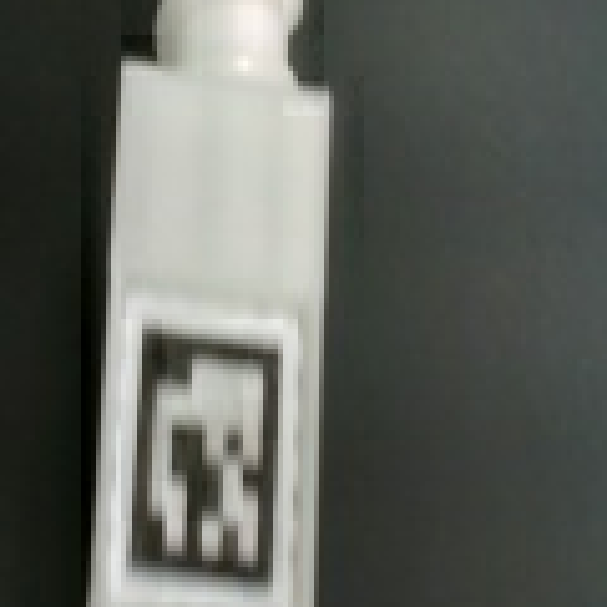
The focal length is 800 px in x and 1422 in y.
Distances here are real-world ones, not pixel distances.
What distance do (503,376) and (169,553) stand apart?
70 millimetres

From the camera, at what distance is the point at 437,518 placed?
14.5cm

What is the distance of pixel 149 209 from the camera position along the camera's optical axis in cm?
11.4

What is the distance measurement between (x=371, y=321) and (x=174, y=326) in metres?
0.047

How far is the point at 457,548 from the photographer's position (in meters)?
0.145

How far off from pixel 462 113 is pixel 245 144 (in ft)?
0.183

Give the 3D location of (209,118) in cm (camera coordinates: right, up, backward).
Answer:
(-1.4, 1.5, -11.6)

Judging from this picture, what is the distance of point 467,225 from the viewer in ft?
0.504

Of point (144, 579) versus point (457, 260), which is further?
point (457, 260)

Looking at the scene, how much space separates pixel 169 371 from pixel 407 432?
5.2 cm

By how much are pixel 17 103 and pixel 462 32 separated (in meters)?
0.085

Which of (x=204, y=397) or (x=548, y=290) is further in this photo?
(x=548, y=290)

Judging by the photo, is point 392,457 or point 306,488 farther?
point 392,457

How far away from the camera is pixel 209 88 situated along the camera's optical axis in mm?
117

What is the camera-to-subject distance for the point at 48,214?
142mm

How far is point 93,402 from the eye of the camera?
5.46 inches

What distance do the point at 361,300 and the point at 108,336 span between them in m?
0.054

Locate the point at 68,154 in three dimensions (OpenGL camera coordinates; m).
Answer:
(-0.043, 0.016, -0.145)

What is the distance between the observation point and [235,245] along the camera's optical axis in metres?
0.115

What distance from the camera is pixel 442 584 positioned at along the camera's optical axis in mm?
143

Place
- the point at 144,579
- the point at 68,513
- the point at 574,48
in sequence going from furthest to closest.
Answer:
the point at 574,48, the point at 68,513, the point at 144,579

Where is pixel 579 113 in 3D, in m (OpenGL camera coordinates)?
(0.052, 0.020, -0.160)

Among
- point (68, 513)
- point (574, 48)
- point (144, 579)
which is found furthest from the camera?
point (574, 48)
